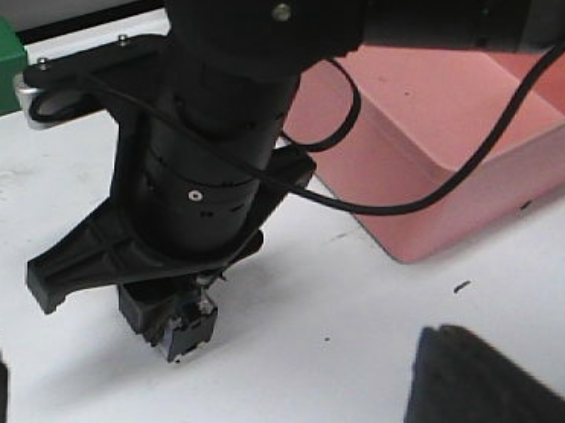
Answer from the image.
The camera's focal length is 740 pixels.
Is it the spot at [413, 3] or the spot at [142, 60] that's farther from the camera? spot at [142, 60]
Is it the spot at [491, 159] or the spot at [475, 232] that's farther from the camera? spot at [475, 232]
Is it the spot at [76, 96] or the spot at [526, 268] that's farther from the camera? spot at [526, 268]
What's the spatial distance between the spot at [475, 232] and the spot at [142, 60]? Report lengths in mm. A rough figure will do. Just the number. 287
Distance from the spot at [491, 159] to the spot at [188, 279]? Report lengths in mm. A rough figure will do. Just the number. 179
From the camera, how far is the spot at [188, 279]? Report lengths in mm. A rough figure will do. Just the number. 382
